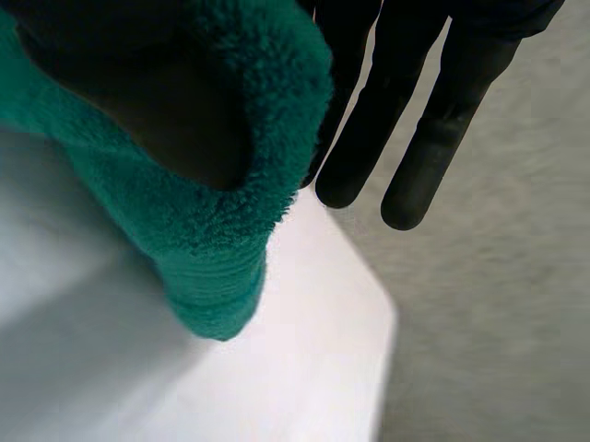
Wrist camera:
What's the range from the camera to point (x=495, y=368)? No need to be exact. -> Approximately 28 inches.
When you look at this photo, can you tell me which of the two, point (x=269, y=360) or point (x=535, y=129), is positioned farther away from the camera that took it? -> Point (x=535, y=129).
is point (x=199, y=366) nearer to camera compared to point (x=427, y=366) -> Yes.
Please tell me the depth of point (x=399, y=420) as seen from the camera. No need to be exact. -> Approximately 33 inches.
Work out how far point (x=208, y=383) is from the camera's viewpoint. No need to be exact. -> Approximately 13 inches.
